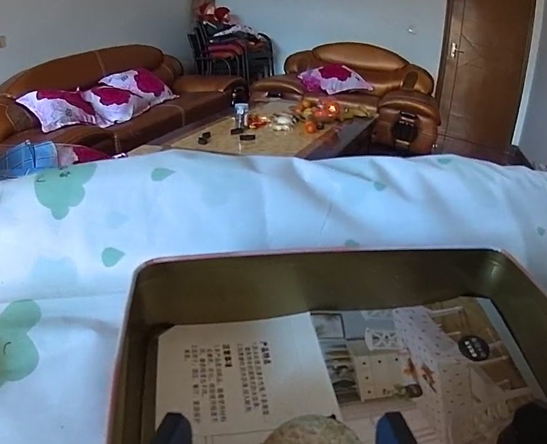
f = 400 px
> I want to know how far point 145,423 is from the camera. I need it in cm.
14.7cm
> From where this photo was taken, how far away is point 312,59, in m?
3.601m
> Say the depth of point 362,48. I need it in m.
3.525m
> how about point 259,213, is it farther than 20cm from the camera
yes
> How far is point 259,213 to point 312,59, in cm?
372.6cm
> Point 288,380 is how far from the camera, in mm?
175mm
